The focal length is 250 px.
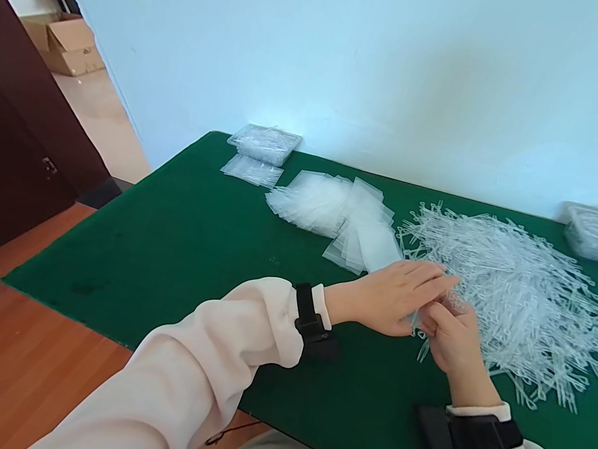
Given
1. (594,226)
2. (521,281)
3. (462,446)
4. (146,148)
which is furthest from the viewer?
(146,148)

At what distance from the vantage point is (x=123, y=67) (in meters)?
0.786

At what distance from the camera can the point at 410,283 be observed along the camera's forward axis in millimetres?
330

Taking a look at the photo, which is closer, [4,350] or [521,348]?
[521,348]

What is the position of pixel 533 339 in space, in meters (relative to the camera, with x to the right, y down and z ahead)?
(0.365, 0.180, 0.393)

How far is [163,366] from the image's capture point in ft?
0.839

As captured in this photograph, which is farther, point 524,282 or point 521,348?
point 524,282

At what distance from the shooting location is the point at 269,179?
25.80 inches

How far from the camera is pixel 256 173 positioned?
2.188ft

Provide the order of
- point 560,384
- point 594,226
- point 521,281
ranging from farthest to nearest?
point 594,226 > point 521,281 > point 560,384

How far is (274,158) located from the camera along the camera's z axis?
66.5 centimetres

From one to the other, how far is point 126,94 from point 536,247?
1.224 m

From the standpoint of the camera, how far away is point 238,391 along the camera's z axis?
29.9 centimetres

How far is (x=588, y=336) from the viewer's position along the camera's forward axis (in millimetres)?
408

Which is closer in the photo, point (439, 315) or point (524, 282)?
point (439, 315)

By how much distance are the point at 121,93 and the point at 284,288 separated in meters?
0.921

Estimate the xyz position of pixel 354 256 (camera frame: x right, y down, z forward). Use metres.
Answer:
(0.107, 0.063, 0.490)

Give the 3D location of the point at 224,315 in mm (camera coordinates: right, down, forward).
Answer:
(-94, 115, 319)

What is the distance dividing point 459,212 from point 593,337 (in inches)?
12.04

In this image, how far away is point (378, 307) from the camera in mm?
331

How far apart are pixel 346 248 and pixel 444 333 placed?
0.224 m

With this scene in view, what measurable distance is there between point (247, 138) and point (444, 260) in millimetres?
569

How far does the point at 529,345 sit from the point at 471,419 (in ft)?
0.634
